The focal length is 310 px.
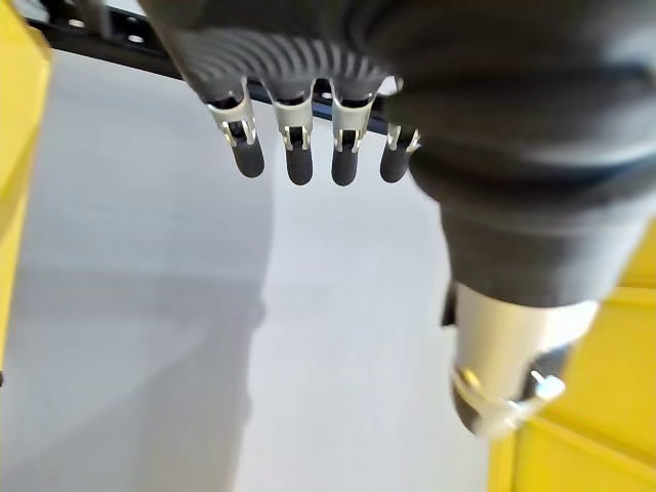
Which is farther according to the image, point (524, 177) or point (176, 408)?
point (176, 408)

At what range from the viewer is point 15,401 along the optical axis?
453 millimetres

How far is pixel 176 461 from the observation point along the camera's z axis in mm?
559

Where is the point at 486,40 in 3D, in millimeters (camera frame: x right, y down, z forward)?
(31, -45, 65)

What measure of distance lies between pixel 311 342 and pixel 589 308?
0.580m

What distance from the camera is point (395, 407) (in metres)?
0.788

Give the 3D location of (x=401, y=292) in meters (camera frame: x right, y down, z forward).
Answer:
(0.166, 0.100, 0.798)

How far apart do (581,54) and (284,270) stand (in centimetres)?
60.2

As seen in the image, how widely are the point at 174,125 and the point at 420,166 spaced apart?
22.00 inches

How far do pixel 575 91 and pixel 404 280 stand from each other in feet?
2.408

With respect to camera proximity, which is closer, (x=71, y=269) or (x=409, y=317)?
(x=71, y=269)

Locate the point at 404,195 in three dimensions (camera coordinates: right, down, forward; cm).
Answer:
(17.4, -15.3, 79.9)

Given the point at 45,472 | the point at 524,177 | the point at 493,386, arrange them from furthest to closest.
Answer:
the point at 45,472, the point at 493,386, the point at 524,177

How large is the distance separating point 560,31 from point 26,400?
711 mm

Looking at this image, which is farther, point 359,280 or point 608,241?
point 359,280

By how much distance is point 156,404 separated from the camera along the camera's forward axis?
54.1 centimetres

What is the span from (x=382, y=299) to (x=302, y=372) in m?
0.258

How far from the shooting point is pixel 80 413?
0.491m

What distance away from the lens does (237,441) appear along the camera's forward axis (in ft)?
2.000

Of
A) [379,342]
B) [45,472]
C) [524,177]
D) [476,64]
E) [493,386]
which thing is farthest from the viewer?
[379,342]

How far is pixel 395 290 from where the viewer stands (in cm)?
78.7

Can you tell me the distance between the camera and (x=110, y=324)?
0.507 meters

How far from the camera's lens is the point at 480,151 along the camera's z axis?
0.117 metres
